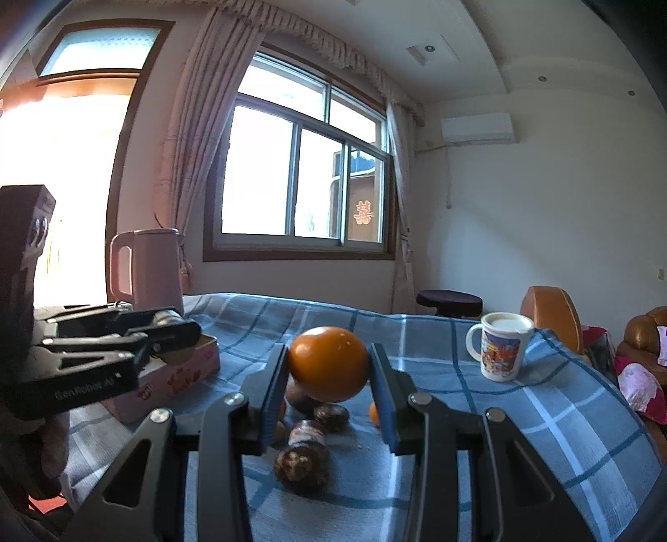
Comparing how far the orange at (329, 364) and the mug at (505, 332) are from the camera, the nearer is the orange.
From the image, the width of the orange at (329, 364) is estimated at 3.5 cm.
